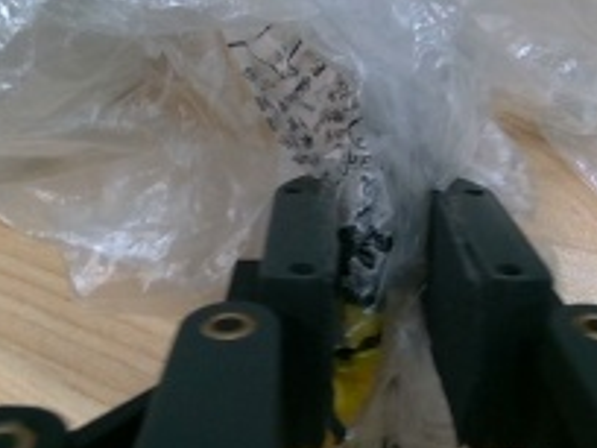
the point at [311, 440]/the point at [250, 4] closer to camera: point at [311, 440]
depth at the point at [425, 159] (m): 0.10
greater camera distance (the point at [241, 60], the point at [496, 253]): point at [241, 60]
d(the point at [425, 159], the point at [223, 13]) (m): 0.04
the point at [223, 13] camera depth (m): 0.11
measured depth of the point at [501, 229] (m): 0.08
dist the point at [496, 253] to the point at [311, 440] (m): 0.03
